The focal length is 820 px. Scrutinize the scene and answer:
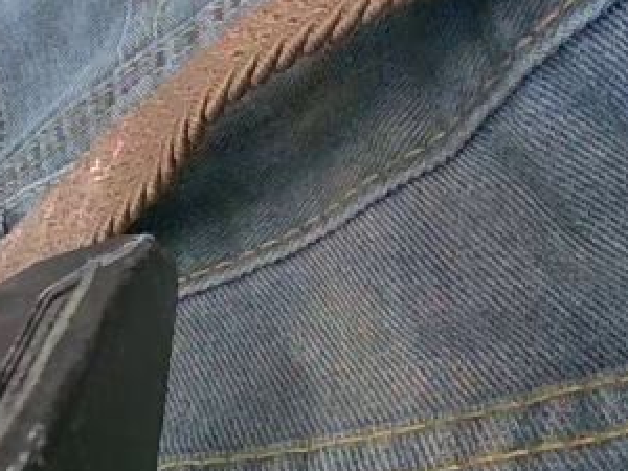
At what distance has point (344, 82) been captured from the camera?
13.2 centimetres

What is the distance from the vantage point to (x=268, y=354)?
0.416 ft

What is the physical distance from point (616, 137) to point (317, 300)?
5.0 centimetres

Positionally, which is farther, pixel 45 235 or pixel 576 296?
pixel 45 235

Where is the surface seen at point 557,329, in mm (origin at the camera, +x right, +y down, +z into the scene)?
(31, 12, 102)

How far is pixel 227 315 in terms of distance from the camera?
13.4 cm

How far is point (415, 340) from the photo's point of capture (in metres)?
0.112

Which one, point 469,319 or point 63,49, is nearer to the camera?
point 469,319

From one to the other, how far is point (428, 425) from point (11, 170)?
0.447ft

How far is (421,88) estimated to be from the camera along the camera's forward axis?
122mm

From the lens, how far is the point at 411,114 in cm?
12.3

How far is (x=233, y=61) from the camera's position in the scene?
0.123m

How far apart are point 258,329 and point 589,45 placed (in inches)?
2.57

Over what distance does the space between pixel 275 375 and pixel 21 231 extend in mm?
58

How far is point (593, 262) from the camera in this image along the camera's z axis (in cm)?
10.2

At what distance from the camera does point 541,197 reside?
0.107 meters

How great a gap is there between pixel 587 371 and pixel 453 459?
0.066 feet

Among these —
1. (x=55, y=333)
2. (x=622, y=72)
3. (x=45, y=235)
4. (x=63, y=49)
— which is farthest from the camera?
(x=63, y=49)

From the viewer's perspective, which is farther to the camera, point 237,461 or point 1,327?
point 237,461

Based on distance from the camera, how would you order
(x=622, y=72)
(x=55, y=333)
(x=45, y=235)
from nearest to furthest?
(x=55, y=333)
(x=622, y=72)
(x=45, y=235)

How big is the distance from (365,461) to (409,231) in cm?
3.2

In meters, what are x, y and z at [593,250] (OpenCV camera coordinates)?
(0.036, 0.002, 0.102)

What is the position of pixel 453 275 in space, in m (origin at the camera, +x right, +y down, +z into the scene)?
(0.019, 0.005, 0.111)
